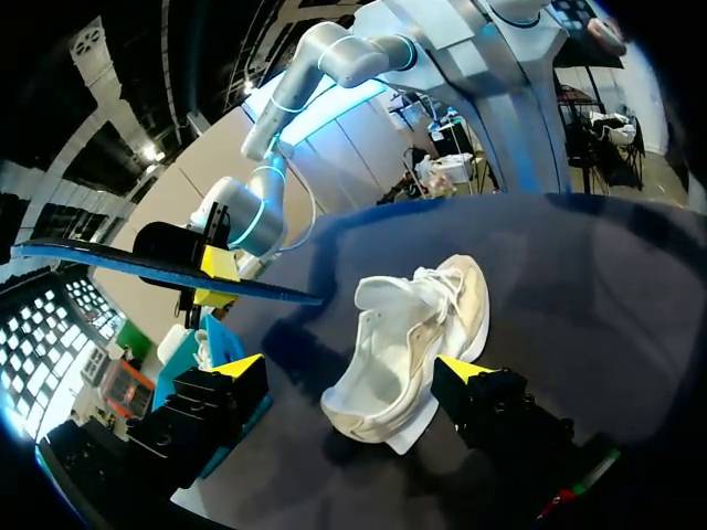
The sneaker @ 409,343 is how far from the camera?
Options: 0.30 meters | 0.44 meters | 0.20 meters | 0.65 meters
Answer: 0.20 meters
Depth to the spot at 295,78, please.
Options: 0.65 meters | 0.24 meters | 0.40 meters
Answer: 0.40 meters
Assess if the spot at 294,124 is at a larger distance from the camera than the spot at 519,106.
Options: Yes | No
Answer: Yes
